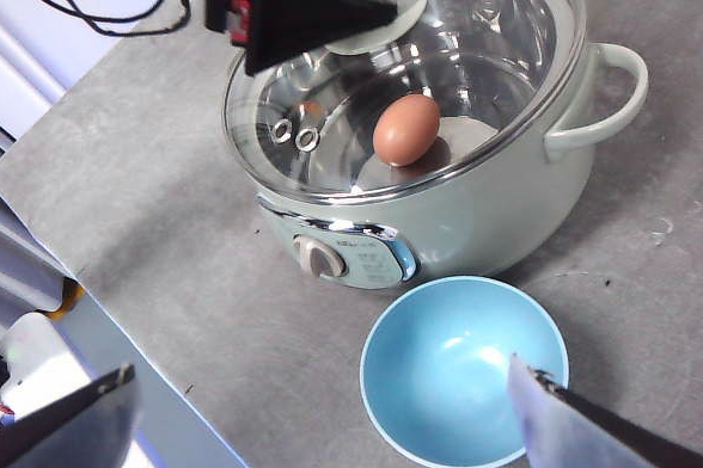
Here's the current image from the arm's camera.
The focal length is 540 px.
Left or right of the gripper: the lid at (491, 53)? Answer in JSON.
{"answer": "right"}
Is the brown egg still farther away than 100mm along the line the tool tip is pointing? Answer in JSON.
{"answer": true}
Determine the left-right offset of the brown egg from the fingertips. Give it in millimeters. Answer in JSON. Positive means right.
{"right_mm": 58}
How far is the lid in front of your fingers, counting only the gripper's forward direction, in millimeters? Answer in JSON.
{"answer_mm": 314}
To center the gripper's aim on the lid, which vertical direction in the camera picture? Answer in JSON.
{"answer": "up"}
